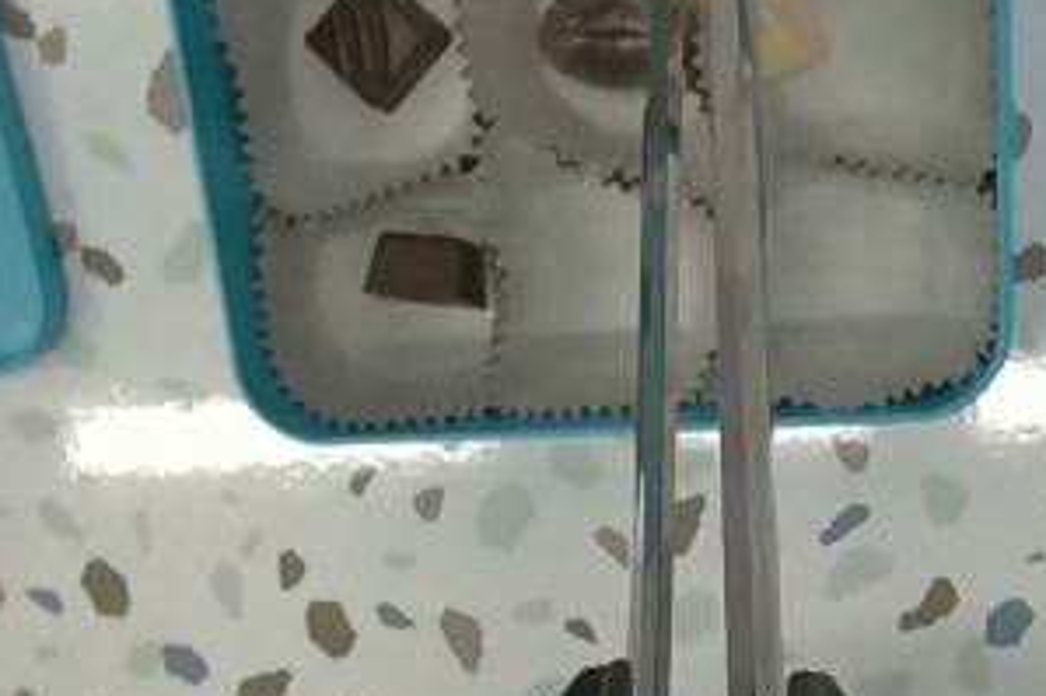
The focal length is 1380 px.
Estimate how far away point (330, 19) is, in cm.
34.2
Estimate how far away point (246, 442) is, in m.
0.394
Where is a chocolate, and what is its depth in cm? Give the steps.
Pixel: (383, 43)
Edges: (336, 2), (421, 79)
Size in pixels = sqrt((421 - 336)**2 + (79 - 2)**2) = 115 px
Real size ~ 2.8 cm
Depth = focal length * real size / size in pixels = 1380 * 2.8 / 115 = 33.6 cm
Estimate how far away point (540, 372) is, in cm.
35.3
